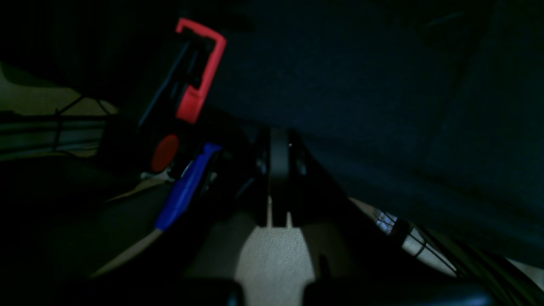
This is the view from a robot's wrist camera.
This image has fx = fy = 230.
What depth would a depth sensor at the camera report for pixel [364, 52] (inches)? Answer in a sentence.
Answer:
From where the picture was taken, pixel [364, 52] is about 4.9 inches away.
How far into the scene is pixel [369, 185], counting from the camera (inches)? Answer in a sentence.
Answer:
Pixel [369, 185] has a depth from the camera of 5.5 inches.
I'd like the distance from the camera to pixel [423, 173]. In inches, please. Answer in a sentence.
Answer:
Pixel [423, 173] is at a depth of 5.2 inches.
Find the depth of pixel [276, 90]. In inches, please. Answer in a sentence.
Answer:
Relative to the camera, pixel [276, 90] sits at a depth of 5.3 inches.
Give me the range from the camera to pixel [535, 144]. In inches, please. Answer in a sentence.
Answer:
The camera sees pixel [535, 144] at a depth of 4.8 inches.
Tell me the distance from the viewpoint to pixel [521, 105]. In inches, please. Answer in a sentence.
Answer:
The camera is separated from pixel [521, 105] by 4.7 inches.
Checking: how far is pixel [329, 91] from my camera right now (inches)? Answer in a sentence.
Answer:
As far as I can tell, pixel [329, 91] is 5.1 inches from the camera.
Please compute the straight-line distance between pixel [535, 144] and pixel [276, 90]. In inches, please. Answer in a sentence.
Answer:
In the real scene, pixel [535, 144] and pixel [276, 90] are separated by 5.6 inches, point to point.
